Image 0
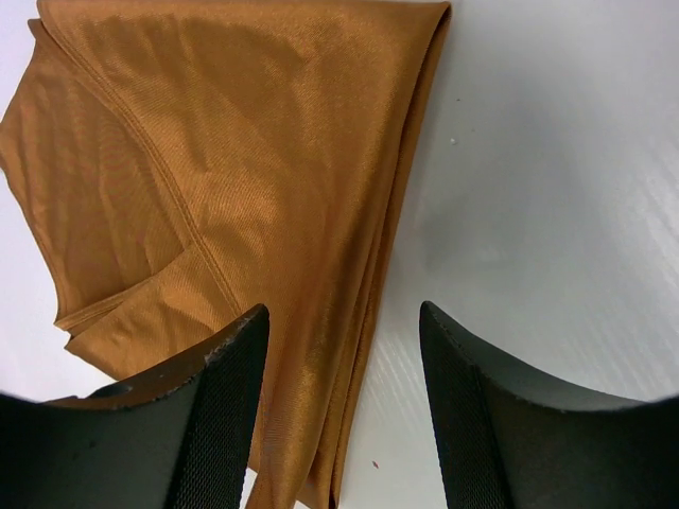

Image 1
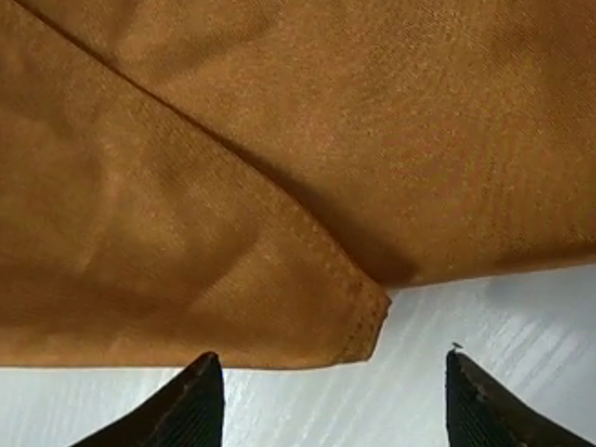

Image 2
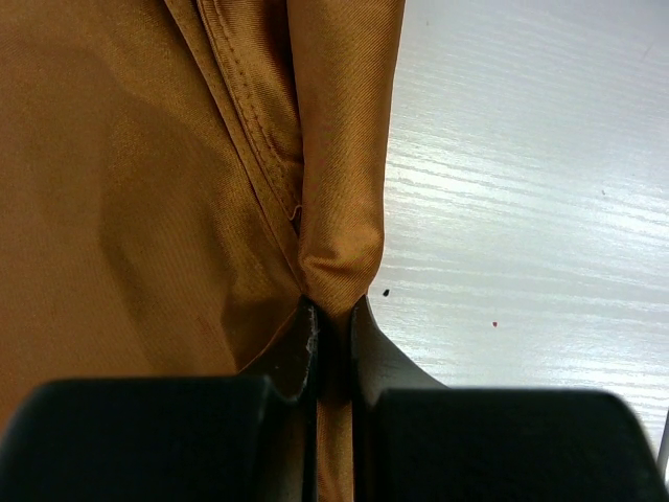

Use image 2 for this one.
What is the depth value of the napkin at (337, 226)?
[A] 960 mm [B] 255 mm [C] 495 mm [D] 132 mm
[D] 132 mm
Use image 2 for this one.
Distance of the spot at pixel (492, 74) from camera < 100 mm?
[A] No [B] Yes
[A] No
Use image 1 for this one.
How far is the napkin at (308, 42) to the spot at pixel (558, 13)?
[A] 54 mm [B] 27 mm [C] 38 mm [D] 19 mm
[A] 54 mm
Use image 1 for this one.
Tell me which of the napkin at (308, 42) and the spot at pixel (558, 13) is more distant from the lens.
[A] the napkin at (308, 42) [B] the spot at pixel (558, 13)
[A] the napkin at (308, 42)
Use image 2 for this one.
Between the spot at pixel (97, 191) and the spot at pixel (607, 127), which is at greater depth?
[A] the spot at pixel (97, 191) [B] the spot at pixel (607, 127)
[B] the spot at pixel (607, 127)
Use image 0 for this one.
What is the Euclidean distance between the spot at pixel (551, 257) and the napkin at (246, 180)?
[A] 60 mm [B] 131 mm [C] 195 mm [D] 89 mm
[B] 131 mm
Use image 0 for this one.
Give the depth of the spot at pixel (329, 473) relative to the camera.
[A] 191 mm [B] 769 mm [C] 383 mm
[A] 191 mm
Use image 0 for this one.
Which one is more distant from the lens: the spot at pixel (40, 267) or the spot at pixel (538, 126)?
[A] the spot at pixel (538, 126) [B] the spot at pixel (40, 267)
[B] the spot at pixel (40, 267)
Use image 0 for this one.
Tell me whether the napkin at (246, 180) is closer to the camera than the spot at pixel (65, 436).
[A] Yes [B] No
[B] No
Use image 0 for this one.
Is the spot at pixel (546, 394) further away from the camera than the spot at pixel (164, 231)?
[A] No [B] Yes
[A] No
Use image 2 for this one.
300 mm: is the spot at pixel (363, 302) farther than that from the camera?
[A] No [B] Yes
[A] No
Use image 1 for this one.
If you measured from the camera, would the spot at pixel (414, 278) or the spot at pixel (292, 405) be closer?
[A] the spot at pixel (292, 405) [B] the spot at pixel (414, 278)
[B] the spot at pixel (414, 278)
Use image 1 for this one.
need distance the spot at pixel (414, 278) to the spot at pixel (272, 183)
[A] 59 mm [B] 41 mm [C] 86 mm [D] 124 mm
[B] 41 mm
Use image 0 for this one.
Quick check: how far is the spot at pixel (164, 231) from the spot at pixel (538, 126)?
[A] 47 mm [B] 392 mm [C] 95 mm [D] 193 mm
[D] 193 mm
